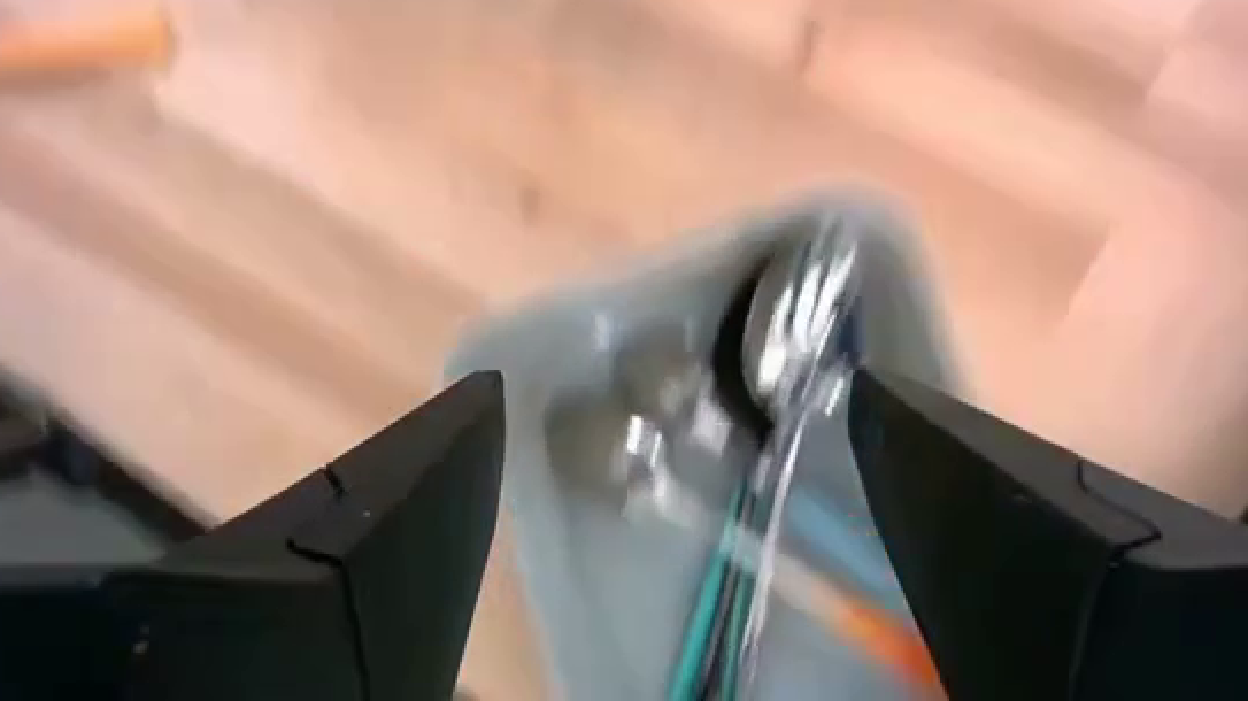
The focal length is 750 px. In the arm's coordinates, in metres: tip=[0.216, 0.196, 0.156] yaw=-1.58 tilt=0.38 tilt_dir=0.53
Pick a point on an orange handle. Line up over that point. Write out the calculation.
Orange handle: pixel (125, 42)
Going straight down, the gripper lands at: (743, 321)
Offset right in the picture ≈ -0.263 m
Offset up in the picture ≈ 0.114 m
Picture right, in the arm's axes = (cos(yaw), sin(yaw)) = (cos(-1.58), sin(-1.58)) = (-0.009, -1.000)
Picture up, in the arm's axes = (-sin(yaw), cos(yaw)) = (1.000, -0.009)
Move = offset right × picture right + offset up × picture up = -0.263 × (-0.009, -1.000) + 0.114 × (1.000, -0.009) = (0.116, 0.262) m
New position = tip + move = (0.216, 0.196) + (0.116, 0.262) = (0.332, 0.458) m
Distance to move = √(0.116² + 0.262²) = 0.287 m
Already lined up (within 0.02 m)? 0.287 ≥ 0.02, so no
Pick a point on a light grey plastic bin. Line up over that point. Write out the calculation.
Light grey plastic bin: pixel (610, 571)
Going straight down, the gripper lands at: (743, 321)
Offset right in the picture ≈ -0.049 m
Offset up in the picture ≈ -0.096 m
Picture right, in the arm's axes = (cos(yaw), sin(yaw)) = (cos(-1.58), sin(-1.58)) = (-0.009, -1.000)
Picture up, in the arm's axes = (-sin(yaw), cos(yaw)) = (1.000, -0.009)
Move = offset right × picture right + offset up × picture up = -0.049 × (-0.009, -1.000) + (-0.096) × (1.000, -0.009) = (-0.096, 0.050) m
New position = tip + move = (0.216, 0.196) + (-0.096, 0.050) = (0.120, 0.246) m
Distance to move = √((-0.096)² + 0.050²) = 0.108 m
Already lined up (within 0.02 m)? 0.108 ≥ 0.02, so no
